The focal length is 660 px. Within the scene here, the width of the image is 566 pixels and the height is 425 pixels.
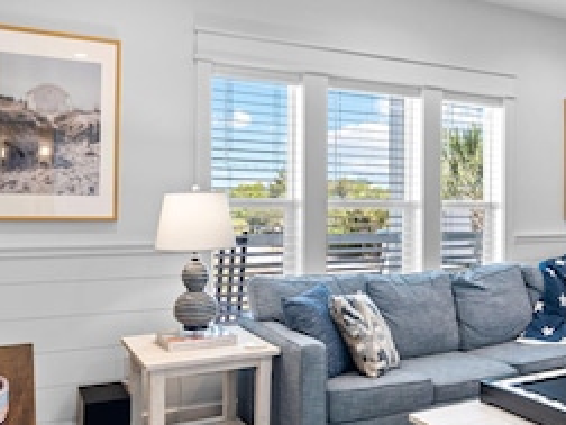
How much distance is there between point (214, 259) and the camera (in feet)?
12.6

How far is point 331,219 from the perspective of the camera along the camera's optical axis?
13.7 feet

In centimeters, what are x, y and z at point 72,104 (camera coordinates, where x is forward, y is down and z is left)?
(350, -54, 102)

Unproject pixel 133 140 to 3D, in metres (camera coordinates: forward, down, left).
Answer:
(3.63, -0.38, 0.76)

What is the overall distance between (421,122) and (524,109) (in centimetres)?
98

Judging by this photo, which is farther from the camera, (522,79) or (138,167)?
(522,79)

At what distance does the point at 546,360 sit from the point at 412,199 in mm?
1473

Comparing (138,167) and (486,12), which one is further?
(486,12)

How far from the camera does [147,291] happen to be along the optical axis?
3668 millimetres

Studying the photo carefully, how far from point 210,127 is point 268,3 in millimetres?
828

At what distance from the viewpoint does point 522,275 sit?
13.3ft

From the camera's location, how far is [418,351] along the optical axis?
11.6ft

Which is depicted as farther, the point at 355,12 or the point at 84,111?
the point at 355,12

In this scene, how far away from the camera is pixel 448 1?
4506mm

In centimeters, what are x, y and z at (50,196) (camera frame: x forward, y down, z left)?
(347, -8, 112)

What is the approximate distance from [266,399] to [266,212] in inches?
48.8

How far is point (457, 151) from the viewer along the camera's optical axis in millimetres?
4610

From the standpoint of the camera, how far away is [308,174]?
4.04 meters

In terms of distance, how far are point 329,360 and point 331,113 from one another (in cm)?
166

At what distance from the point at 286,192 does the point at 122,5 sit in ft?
4.45

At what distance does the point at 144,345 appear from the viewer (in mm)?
3278
